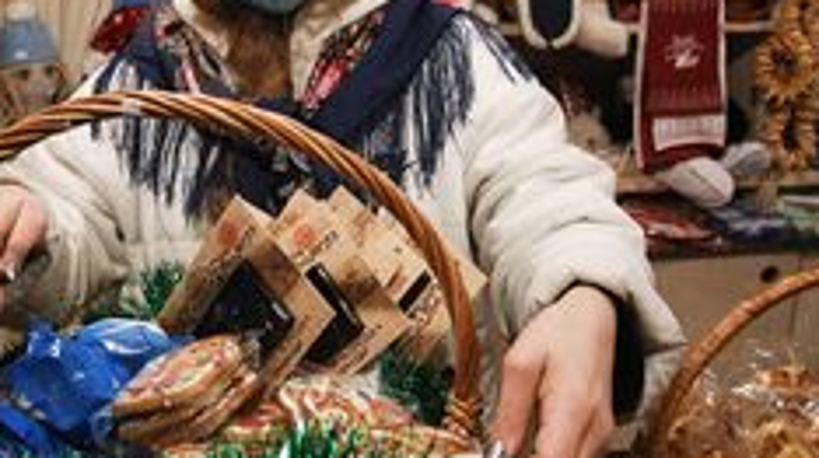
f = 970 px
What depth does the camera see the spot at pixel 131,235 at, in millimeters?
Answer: ~1064 millimeters
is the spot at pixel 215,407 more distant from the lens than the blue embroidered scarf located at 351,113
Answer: no
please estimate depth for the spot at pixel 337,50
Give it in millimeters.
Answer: ~1018 millimeters
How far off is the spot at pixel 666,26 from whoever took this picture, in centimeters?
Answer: ~174.7 centimeters
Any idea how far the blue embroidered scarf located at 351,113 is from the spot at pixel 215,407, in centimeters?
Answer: ~41.0 centimeters
